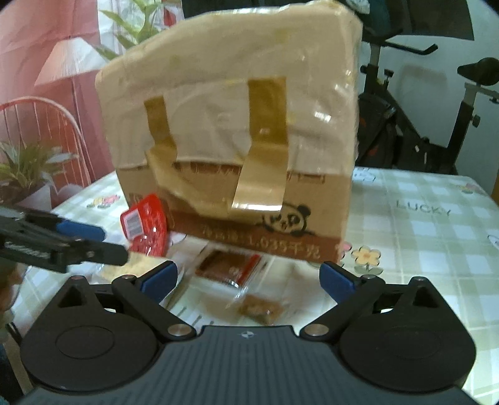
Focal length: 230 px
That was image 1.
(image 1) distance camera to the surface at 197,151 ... 20 cm
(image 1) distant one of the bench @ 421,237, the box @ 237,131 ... the bench
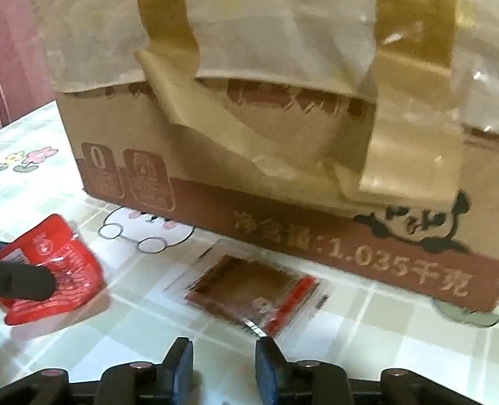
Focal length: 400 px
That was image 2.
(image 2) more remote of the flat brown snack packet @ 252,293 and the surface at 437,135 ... the flat brown snack packet @ 252,293
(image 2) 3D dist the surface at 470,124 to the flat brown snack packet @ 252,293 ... 13 cm
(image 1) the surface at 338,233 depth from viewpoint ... 18 cm
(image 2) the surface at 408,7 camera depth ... 12 cm
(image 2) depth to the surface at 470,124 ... 13 cm
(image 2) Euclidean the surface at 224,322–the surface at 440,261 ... 10 cm
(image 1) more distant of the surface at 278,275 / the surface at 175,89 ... the surface at 278,275
